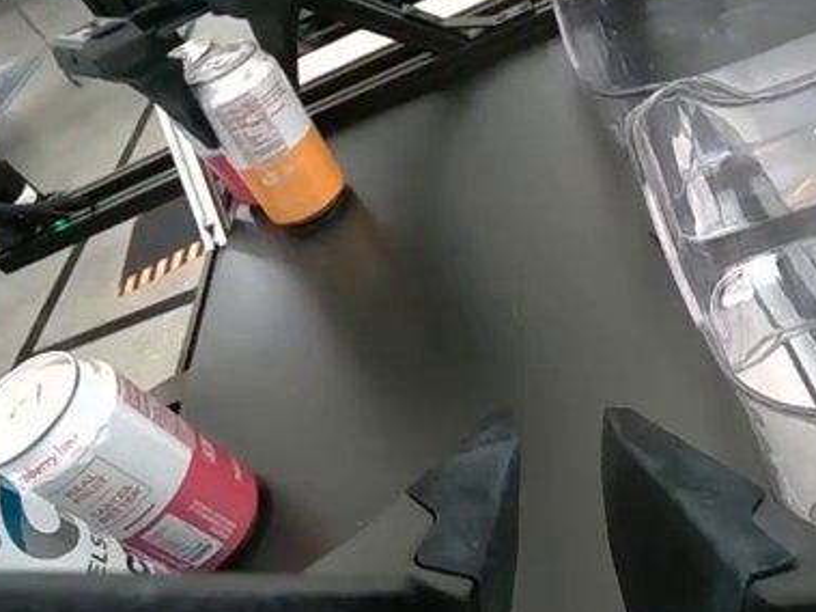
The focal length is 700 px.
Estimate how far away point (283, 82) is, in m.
0.465
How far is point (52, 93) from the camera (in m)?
3.713
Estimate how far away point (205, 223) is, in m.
0.563
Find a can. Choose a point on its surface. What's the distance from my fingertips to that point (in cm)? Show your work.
Where the fingertips would meet: pixel (561, 429), depth ≈ 10.9 cm
Can: pixel (268, 132), depth ≈ 46.6 cm
Ahead = object depth - fingertip depth = 46.6 - 10.9 = 35.7 cm
Right of the fingertips ≈ -16.2 cm
Down from the fingertips ≈ -13.8 cm
Straight-line distance = √(ahead² + right² + down²) = √(35.7² + (-16.2)² + (-13.8)²) = 41.6 cm
